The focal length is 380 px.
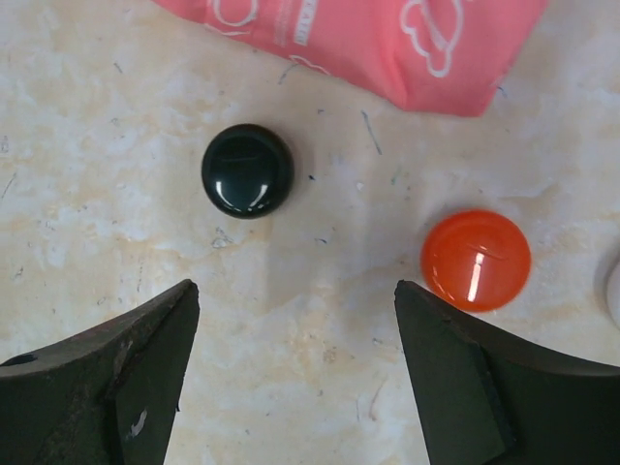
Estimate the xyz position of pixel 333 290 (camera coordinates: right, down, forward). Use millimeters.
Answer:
(13, 29, 205)

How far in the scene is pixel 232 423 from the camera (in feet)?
0.72

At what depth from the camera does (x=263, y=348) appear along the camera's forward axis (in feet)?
0.70

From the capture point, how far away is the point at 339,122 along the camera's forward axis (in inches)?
7.86

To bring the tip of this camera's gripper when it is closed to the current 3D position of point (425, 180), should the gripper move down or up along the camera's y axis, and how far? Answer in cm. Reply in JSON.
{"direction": "up", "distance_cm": 4.8}

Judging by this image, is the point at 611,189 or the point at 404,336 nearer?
the point at 404,336

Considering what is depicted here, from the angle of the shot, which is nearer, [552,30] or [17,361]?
[17,361]

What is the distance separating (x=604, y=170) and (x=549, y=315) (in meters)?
0.07

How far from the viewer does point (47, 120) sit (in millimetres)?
229

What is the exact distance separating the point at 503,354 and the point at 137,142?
0.21 meters

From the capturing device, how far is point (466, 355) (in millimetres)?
86

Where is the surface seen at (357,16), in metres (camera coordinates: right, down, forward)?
(0.019, -0.088, 0.152)

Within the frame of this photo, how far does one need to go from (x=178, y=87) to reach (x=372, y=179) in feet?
0.40

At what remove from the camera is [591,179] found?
0.18 m

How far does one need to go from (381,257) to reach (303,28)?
11.4cm

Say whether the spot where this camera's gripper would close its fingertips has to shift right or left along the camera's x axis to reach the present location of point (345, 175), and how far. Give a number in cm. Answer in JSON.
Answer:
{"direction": "right", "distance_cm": 2.2}

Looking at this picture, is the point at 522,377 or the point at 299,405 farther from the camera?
the point at 299,405

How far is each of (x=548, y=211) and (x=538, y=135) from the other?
38mm

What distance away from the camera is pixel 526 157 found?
0.18 m

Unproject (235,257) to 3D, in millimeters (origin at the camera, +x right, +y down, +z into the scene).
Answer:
(-42, 12, 214)

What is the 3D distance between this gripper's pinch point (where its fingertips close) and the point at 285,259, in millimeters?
61

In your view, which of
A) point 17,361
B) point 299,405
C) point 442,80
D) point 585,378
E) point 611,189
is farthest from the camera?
point 299,405

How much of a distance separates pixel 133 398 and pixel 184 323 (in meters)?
0.04

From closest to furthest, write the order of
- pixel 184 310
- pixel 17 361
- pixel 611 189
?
1. pixel 17 361
2. pixel 184 310
3. pixel 611 189

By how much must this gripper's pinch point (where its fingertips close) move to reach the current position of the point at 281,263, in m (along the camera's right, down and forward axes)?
(-0.012, -0.005, 0.060)

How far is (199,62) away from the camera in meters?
0.21

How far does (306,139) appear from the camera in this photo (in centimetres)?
20.3
